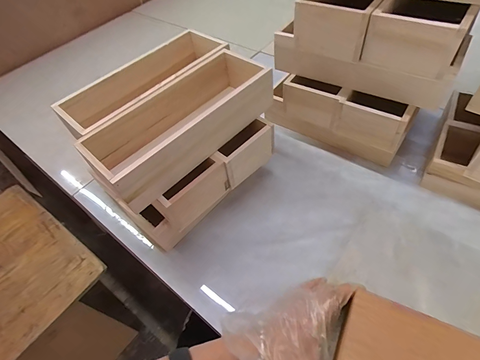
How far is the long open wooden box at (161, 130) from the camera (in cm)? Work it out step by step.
Edge pixels: (104, 181), (253, 62)
Physical size: about 27.1 cm
Size in pixels = sqrt((253 - 104)^2 + (181 - 62)^2) = 191 px
Focal length: about 290 px
Distance from the camera = focal length * physical size / size in pixels = 290 * 27.1 / 191 = 41.1 cm
